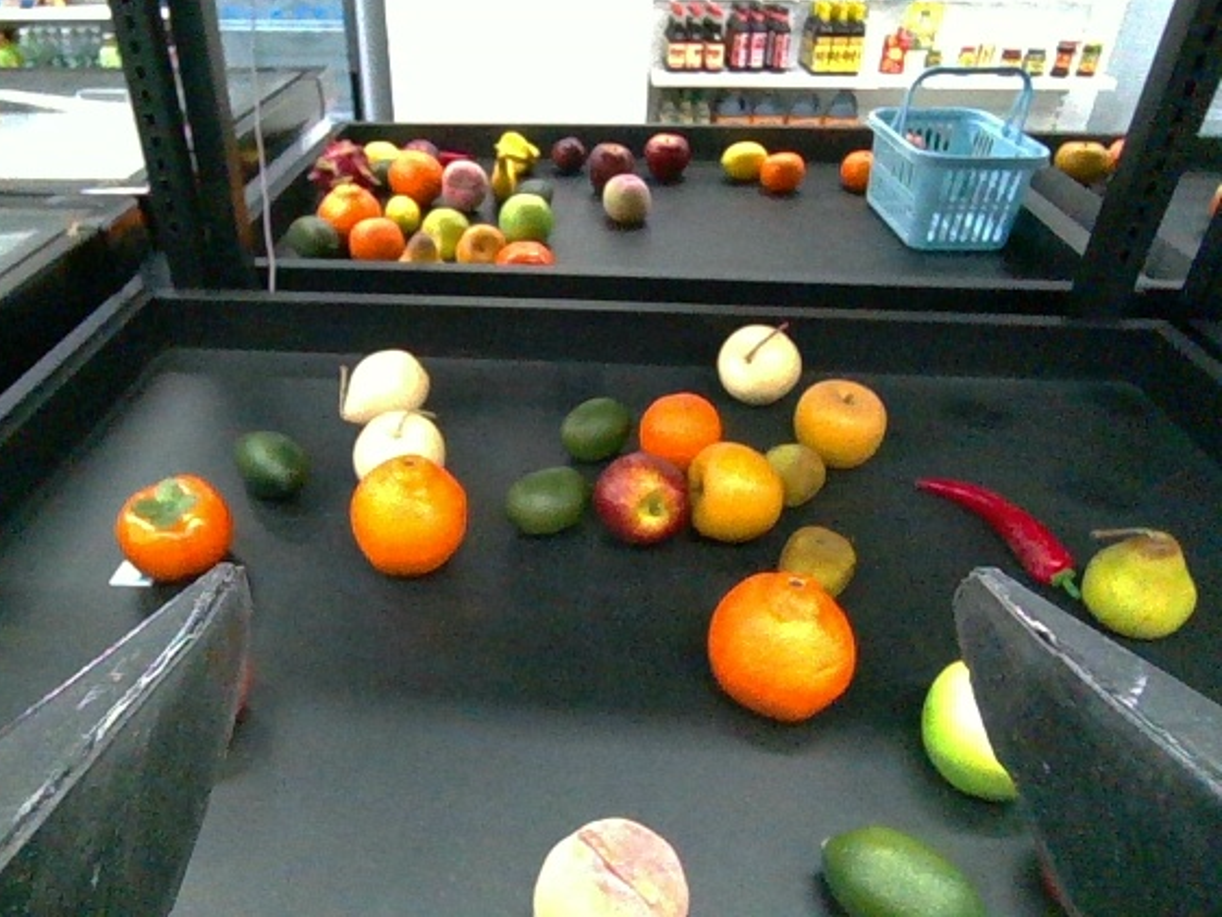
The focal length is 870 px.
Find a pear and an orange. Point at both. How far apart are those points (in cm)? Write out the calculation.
Pear: at (1142, 580), depth ≈ 65.8 cm
Orange: at (778, 643), depth ≈ 58.3 cm
Difference in the image plane ≈ 30.3 cm
Depth difference = 65.8 - 58.3 = 7.5 cm
Total distance = √(difference in the image plane² + depth difference²) = √(30.3² + 7.5²) = 31.2 cm
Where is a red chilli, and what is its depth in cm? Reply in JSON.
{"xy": [1029, 543], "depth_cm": 74.1}
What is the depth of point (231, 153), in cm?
103.8
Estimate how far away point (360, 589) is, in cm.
72.8
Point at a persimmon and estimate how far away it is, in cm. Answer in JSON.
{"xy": [175, 528], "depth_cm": 70.2}
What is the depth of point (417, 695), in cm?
63.3
